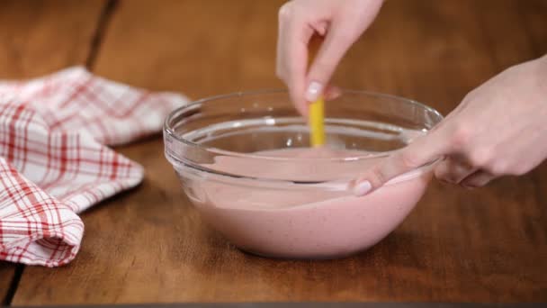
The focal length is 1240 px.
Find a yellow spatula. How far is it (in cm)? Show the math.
Location: (316, 105)
Edge pixels: (314, 36), (318, 146)
Apparent size = √((318 − 314)² + (146 − 36)²) = 110 px
Real size ≈ 9.8 cm
Depth = focal length × real size / apparent size = 1240 × 9.8 / 110 = 110.5 cm
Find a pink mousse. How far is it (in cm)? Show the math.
Location: (302, 208)
Edge pixels: (192, 201), (412, 208)
Apparent size = √((412 − 192)² + (208 − 201)²) = 220 px
Real size ≈ 17.4 cm
Depth = focal length × real size / apparent size = 1240 × 17.4 / 220 = 98.1 cm
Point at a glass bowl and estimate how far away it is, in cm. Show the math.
Location: (296, 176)
Edge pixels: (169, 160), (428, 176)
Apparent size = √((428 − 169)² + (176 − 160)²) = 259 px
Real size ≈ 20.9 cm
Depth = focal length × real size / apparent size = 1240 × 20.9 / 259 = 100.1 cm
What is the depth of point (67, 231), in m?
1.011
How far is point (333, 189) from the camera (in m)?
0.959
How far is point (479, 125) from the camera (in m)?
0.925
